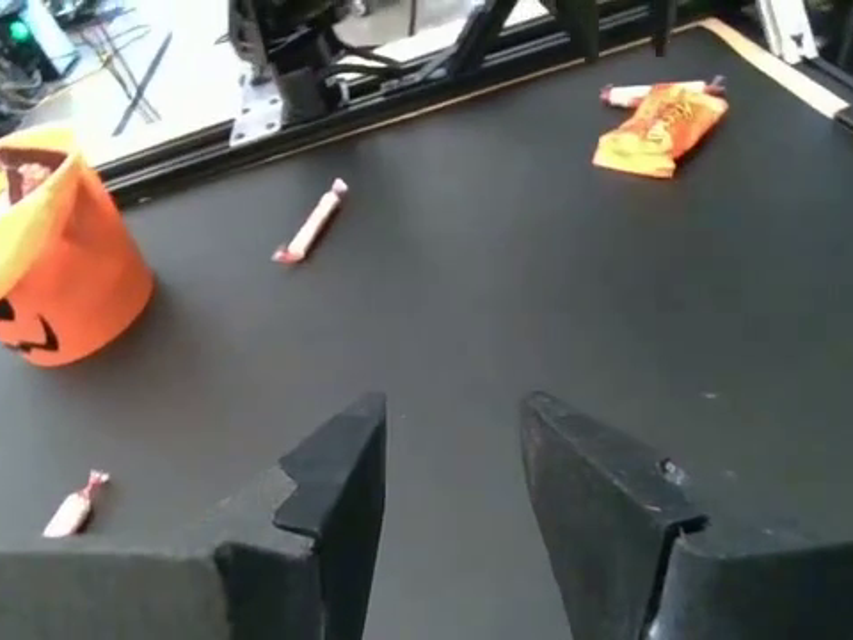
Operator: distance from fingertips to the thin pinkish-white candy stick at (290, 251) in millimeters? Leave out the unit.
Robot: 321
Operator: Quick one: fingertip distance to the orange-red candy packet at (677, 114) in millimeters? Leave out the unit.
Robot: 359
